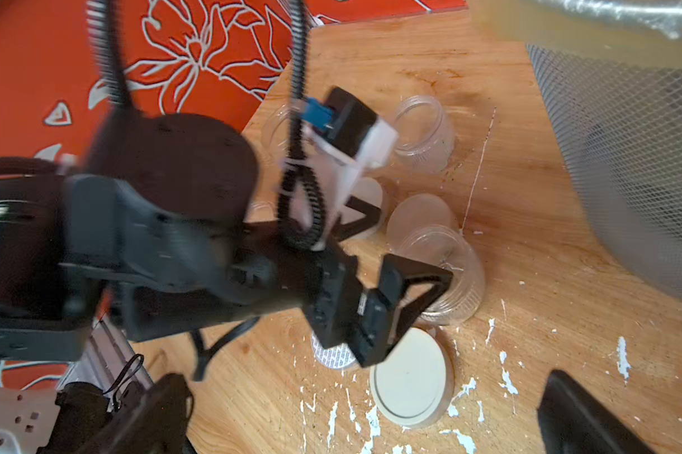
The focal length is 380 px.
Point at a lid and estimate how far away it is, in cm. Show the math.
Position in the image: (411, 383)
Endpoints: (384, 415), (444, 351)
Apparent size = √((444 - 384)² + (415 - 351)²) = 88 px
True size ≈ 8.0 cm
Depth = focal length · true size / apparent size = 380 · 8.0 / 88 = 34.5 cm
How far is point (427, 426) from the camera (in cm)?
34.2
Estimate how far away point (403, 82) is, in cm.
62.3
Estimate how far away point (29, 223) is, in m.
0.19
